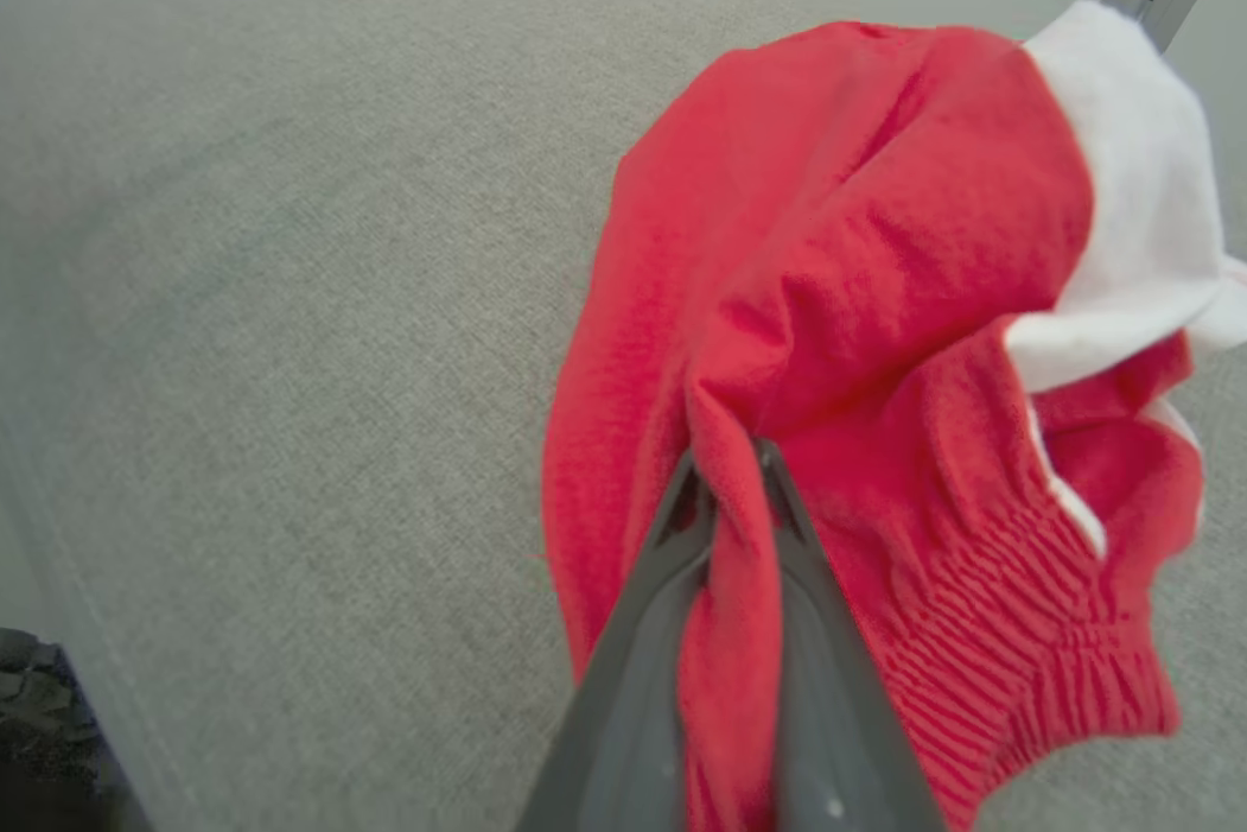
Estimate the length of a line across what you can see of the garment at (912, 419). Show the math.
Actual size ≈ 12.0 cm
Edges: (550, 422), (1179, 418)
Size in pixels = √((1179 − 550)² + (422 − 418)²) = 629 px
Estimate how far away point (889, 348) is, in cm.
9.6
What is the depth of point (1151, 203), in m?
0.092
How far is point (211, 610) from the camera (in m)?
0.121
